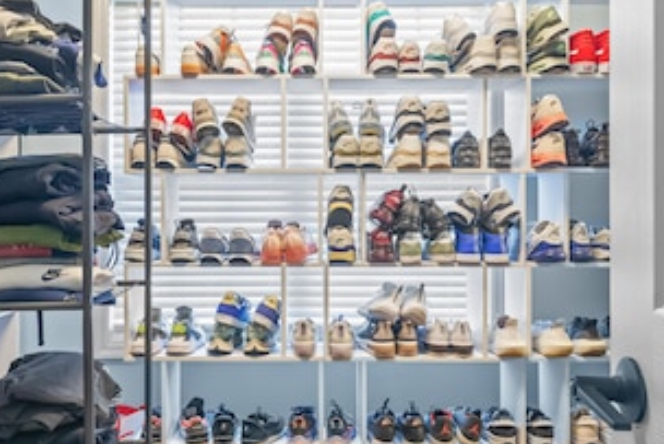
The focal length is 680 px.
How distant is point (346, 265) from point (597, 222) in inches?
44.3

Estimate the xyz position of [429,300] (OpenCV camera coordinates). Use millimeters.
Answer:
(411, 339, 3000)

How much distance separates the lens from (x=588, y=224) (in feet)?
9.54

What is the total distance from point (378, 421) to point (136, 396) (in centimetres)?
103

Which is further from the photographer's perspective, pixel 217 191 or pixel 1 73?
pixel 217 191

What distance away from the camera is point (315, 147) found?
9.77 ft

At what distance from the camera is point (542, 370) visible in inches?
110

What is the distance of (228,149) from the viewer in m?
2.59

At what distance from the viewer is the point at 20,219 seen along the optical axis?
1544 millimetres

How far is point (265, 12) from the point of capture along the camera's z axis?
2948 millimetres

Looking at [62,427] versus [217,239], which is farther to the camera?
[217,239]

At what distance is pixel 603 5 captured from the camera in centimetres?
295

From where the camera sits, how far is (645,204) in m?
0.66

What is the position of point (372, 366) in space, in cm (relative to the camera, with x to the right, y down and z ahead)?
(16, 61, 291)

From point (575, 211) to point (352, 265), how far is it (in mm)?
1029

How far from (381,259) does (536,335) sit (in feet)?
2.21

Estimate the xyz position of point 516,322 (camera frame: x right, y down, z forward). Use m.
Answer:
(0.69, 0.38, 2.65)

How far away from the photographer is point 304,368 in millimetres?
2909

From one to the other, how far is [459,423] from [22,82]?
1.99m

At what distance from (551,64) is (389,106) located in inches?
26.4

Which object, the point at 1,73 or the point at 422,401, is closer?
the point at 1,73
